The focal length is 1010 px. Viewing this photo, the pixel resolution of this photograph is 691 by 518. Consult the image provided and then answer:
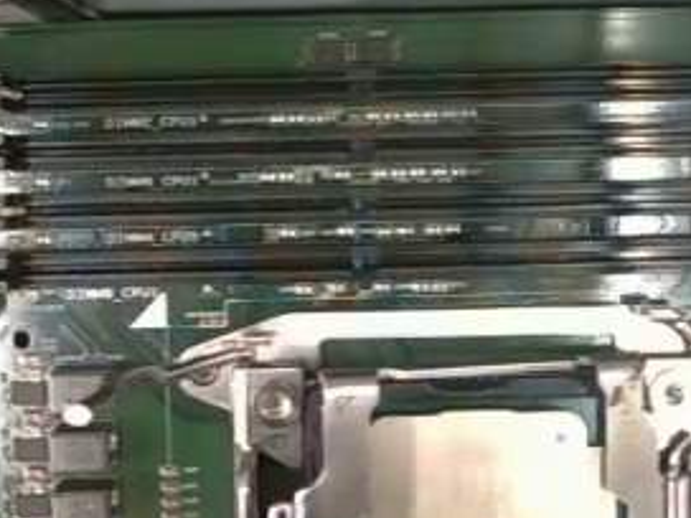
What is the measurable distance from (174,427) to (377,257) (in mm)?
48

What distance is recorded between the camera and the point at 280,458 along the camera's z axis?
180 mm

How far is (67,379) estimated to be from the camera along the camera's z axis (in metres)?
0.17

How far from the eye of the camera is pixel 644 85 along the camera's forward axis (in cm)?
18.5

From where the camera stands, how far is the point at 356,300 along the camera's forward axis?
18.4 cm

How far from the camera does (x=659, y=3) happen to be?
184 mm

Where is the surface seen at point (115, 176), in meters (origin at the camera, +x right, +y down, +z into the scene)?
(-0.041, -0.015, 0.176)

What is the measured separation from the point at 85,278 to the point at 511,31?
0.09 m

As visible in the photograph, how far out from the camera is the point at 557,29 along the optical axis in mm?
183

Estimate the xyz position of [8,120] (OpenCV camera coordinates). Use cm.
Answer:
(-5.9, -2.4, 17.0)

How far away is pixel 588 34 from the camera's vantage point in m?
0.18

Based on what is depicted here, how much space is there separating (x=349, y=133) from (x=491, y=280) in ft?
0.12

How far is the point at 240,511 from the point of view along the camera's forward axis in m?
0.18

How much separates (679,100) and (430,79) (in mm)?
45
